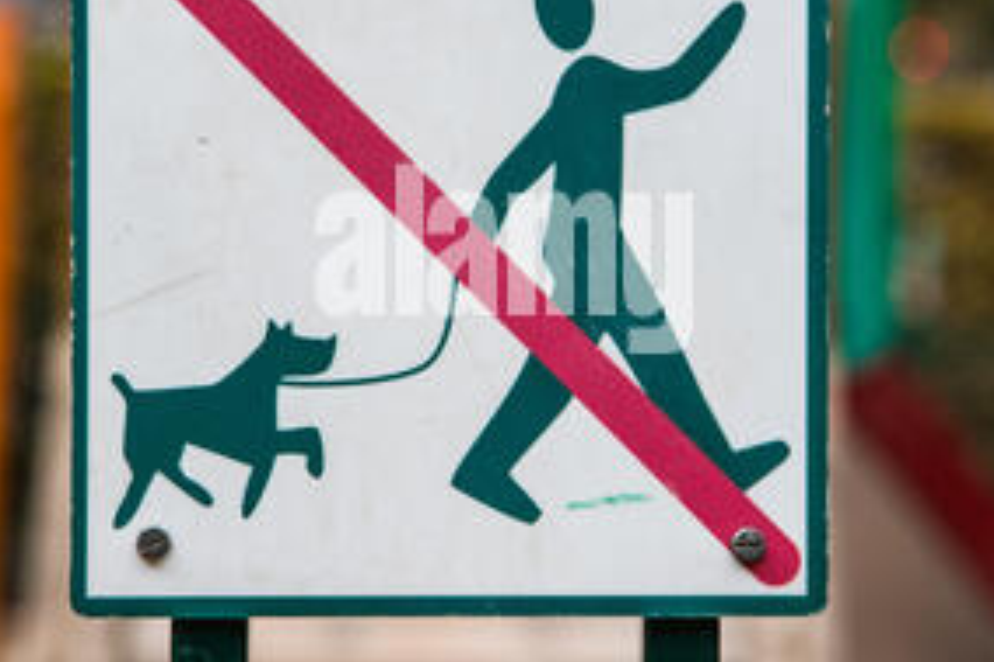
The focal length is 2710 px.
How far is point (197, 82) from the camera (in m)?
0.718
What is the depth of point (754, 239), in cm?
71.7
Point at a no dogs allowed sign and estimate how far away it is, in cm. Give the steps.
Pixel: (446, 236)
Opposite edges: (75, 236), (824, 236)
Span in pixels = 824 - 75 = 749 px
Actual span ~ 19.8 cm
Depth = focal length * actual span / span in pixels = 2710 * 19.8 / 749 = 71.6 cm
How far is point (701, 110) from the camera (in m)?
0.717
